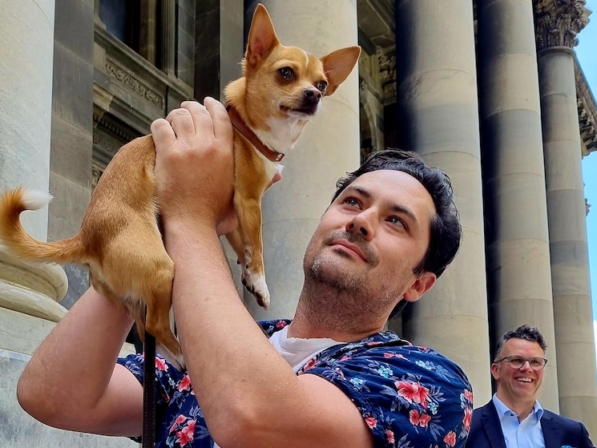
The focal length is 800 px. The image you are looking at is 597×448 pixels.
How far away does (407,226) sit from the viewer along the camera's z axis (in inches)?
105

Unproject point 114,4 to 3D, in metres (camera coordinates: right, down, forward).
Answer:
(-3.48, -4.17, 15.07)

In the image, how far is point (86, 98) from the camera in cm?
1021

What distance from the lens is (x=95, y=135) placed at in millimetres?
13982

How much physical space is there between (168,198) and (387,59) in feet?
72.2

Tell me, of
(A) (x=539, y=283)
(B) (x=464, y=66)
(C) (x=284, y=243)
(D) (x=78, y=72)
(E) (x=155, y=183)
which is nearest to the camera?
(E) (x=155, y=183)

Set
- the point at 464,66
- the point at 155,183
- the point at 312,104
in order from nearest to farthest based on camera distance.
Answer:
1. the point at 155,183
2. the point at 312,104
3. the point at 464,66

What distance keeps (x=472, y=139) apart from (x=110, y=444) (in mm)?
9732

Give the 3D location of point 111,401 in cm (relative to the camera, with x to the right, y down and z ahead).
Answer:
(-60, 57, 255)

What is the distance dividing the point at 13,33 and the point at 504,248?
14.9 metres

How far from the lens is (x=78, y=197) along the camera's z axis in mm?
9598

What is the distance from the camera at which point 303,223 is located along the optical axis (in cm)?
843

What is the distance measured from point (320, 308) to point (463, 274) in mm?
10508

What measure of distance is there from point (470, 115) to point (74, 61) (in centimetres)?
662

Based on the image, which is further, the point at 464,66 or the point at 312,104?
the point at 464,66

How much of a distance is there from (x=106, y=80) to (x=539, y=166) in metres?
9.87

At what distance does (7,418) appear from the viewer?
397 cm

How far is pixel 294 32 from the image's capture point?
344 inches

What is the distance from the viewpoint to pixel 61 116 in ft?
31.5

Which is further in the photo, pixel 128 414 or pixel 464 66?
pixel 464 66

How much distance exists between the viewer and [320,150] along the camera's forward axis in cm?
847

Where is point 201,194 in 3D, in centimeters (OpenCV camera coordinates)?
(-28, -8, 227)

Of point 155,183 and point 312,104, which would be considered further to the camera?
point 312,104
